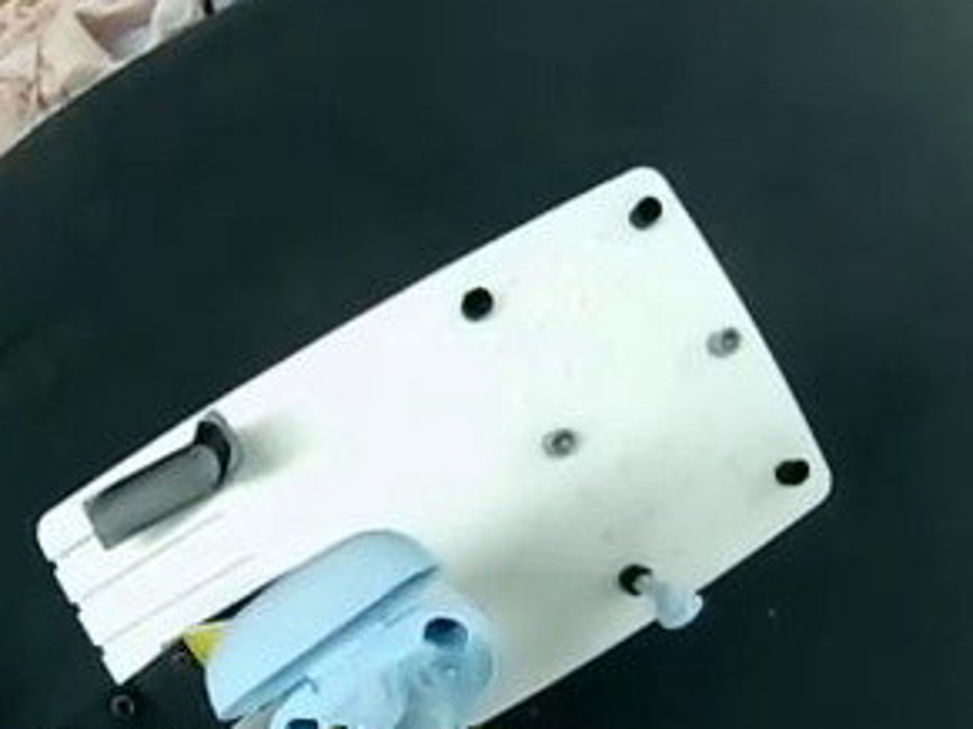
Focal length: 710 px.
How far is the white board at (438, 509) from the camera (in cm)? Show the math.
Physical size ≈ 16.0 cm
Edges: (334, 331), (544, 688)
Size in the image = √((544 - 334)² + (688 - 331)²) = 414 px
Distance = focal length × physical size / size in the image = 710 × 16.0 / 414 = 27.4 cm
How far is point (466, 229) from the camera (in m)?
0.272
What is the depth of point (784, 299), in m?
0.270
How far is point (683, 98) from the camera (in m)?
0.271
